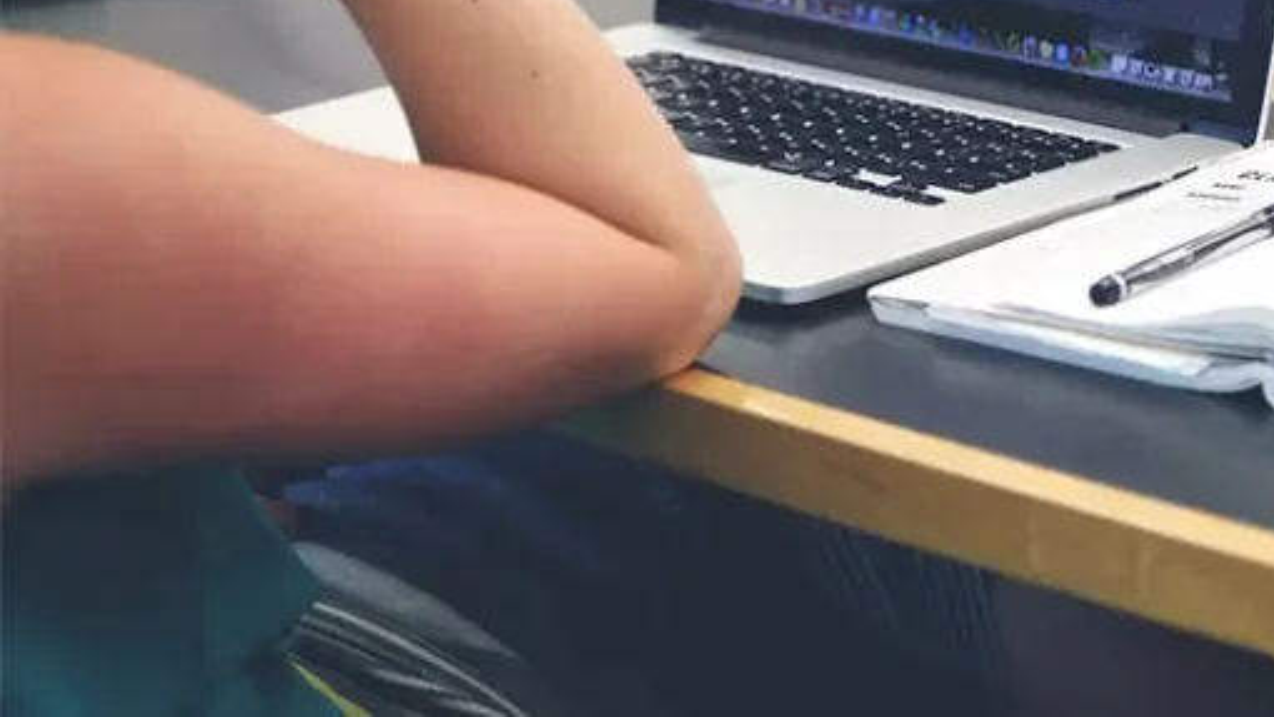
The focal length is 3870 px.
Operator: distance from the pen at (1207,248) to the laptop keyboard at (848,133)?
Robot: approx 0.28 m
